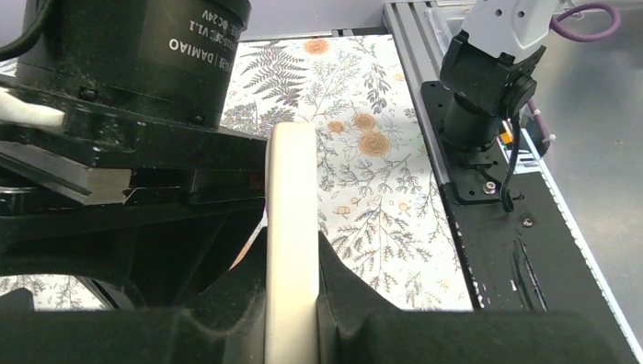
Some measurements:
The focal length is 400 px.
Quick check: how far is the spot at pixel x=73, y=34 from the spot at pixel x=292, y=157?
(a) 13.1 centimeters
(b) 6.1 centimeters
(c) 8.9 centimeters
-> b
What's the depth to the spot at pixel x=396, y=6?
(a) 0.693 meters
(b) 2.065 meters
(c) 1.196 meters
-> a
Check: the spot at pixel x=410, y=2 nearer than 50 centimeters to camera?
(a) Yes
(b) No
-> b
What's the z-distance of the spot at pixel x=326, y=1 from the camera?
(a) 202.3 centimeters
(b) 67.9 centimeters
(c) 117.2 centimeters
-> b
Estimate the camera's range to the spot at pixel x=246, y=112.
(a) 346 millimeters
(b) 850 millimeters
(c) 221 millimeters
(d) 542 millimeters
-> d
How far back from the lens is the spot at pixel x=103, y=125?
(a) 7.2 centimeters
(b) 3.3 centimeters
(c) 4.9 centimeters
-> a
